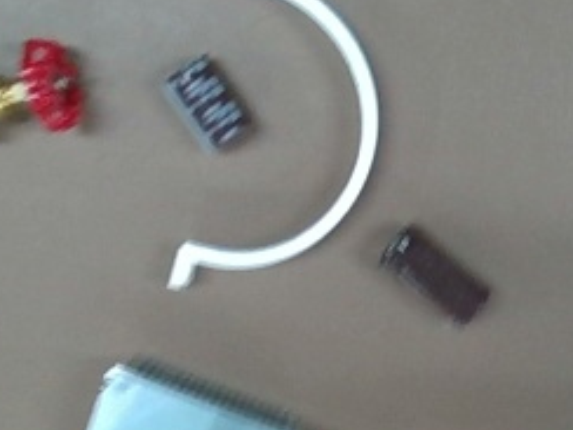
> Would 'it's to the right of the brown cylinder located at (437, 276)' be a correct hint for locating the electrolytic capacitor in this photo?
No
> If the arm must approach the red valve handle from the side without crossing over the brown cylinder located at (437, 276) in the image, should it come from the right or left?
Left
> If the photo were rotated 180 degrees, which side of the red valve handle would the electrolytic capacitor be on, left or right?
Left
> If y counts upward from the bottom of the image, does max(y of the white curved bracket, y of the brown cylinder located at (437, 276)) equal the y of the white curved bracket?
Yes
